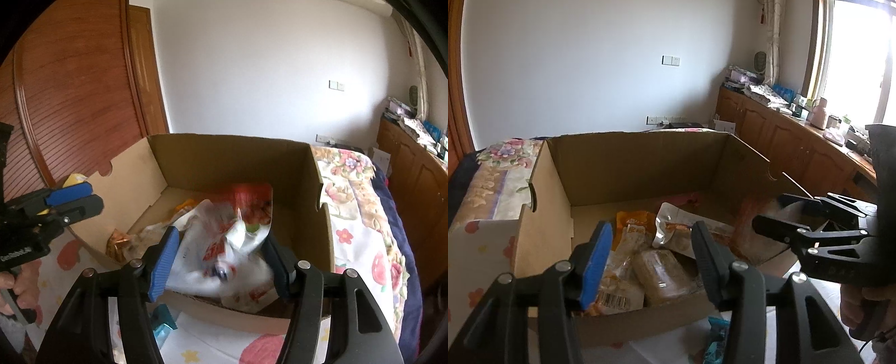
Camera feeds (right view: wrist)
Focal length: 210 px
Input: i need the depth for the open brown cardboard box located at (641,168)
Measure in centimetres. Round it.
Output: I'd say 32 centimetres.
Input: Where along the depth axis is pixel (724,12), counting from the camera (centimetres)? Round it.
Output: I'd say 150 centimetres.
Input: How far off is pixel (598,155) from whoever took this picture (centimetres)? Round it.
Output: Somewhere near 28 centimetres.
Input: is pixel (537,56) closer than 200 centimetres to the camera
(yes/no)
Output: yes
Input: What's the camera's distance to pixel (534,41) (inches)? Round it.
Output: Roughly 43 inches from the viewpoint.
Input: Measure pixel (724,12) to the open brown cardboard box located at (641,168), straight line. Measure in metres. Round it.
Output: Straight line: 2.11 metres.
